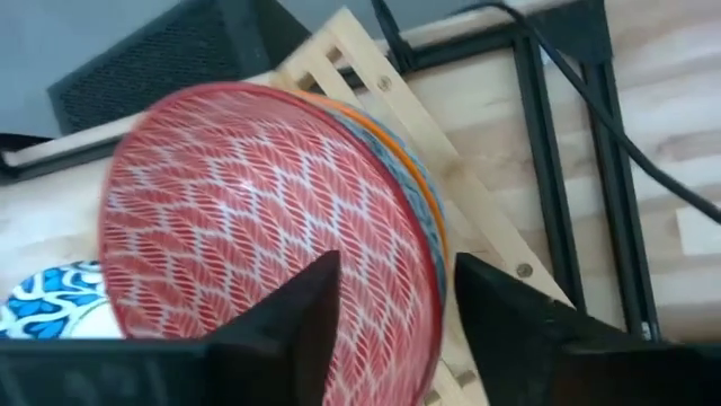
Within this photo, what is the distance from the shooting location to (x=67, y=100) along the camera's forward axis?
0.869 meters

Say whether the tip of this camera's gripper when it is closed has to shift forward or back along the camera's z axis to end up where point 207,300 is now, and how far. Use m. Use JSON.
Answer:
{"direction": "forward", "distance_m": 0.033}

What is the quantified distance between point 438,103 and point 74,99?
0.914 m

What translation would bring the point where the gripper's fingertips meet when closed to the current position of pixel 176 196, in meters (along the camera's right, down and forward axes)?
(-0.079, -0.022, 0.022)

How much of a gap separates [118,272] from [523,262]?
202 mm

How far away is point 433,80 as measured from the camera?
385mm

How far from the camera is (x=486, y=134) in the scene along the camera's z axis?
376mm

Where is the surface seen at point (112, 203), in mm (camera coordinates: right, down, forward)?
(-85, -1, 122)

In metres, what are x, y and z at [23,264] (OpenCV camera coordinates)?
(-0.548, 0.093, 0.581)

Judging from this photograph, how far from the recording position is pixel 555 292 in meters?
0.216

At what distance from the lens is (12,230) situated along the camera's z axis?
1.908 feet

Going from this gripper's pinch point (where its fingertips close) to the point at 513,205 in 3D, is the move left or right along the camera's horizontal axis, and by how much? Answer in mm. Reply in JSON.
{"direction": "right", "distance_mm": 139}

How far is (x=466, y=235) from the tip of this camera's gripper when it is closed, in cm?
12.9

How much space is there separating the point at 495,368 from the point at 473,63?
356mm

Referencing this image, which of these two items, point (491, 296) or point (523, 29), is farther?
point (523, 29)

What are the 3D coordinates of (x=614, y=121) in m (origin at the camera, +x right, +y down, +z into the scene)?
(0.229, -0.078, 0.336)

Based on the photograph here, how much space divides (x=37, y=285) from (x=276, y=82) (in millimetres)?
205

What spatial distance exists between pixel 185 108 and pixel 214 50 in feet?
2.488

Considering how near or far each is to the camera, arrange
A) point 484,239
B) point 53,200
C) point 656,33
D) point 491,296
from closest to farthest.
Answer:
point 491,296
point 484,239
point 656,33
point 53,200

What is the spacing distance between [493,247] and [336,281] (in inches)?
6.05

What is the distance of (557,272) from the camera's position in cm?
35.9

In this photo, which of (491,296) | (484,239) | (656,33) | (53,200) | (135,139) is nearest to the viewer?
(491,296)

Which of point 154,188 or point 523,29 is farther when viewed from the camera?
point 523,29

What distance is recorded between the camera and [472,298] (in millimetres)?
90

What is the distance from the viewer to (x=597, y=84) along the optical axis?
33.7 cm

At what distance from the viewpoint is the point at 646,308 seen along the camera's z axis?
33.9cm

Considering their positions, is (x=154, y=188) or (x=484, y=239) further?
(x=484, y=239)
